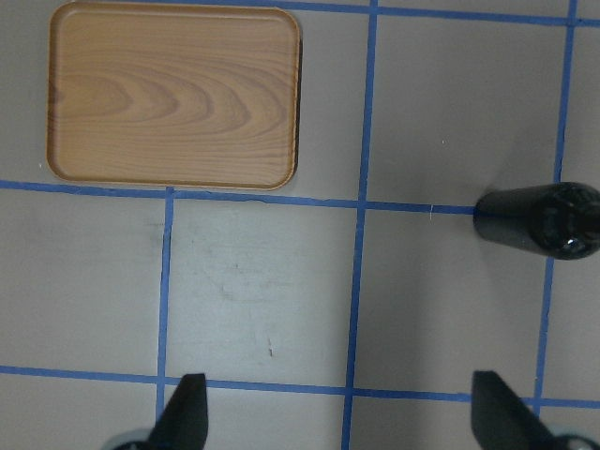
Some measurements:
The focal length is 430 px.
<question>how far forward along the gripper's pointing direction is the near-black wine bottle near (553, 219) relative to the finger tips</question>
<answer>22.3 centimetres.</answer>
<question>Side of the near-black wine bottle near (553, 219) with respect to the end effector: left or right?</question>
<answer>Right.</answer>
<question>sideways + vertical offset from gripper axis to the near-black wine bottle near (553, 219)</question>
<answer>Right: 20.7 centimetres / up: 4.0 centimetres.</answer>
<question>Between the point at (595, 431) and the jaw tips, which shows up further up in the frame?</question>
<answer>The jaw tips.</answer>
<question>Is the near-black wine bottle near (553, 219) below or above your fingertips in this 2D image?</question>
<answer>Above.</answer>
